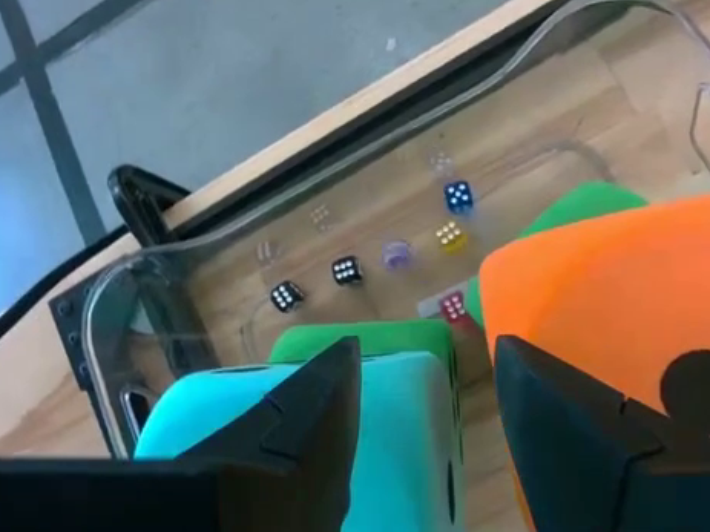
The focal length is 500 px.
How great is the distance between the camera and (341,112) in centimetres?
29.5

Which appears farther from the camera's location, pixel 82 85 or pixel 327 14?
pixel 82 85

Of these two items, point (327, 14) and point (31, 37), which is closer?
point (327, 14)

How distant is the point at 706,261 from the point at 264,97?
1.277m

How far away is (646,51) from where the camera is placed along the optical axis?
0.848 ft

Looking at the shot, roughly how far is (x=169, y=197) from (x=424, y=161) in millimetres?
165

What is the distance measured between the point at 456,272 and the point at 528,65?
0.123 metres

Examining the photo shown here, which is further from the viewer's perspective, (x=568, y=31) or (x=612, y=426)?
(x=568, y=31)

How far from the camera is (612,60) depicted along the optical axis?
26.3 cm

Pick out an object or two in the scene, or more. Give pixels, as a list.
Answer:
- teal die [221,419]
- orange die [689,324]

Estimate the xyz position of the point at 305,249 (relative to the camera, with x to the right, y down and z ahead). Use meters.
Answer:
(-0.029, -0.010, 0.299)

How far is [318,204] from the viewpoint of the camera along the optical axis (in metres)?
0.299

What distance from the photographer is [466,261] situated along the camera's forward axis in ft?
0.894

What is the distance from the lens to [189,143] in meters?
1.317

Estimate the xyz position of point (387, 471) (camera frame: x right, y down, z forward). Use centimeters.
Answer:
(0.7, 4.7, 11.3)

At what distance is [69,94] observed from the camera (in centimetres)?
144.3

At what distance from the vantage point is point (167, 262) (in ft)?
0.983

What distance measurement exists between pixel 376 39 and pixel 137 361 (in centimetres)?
111.1
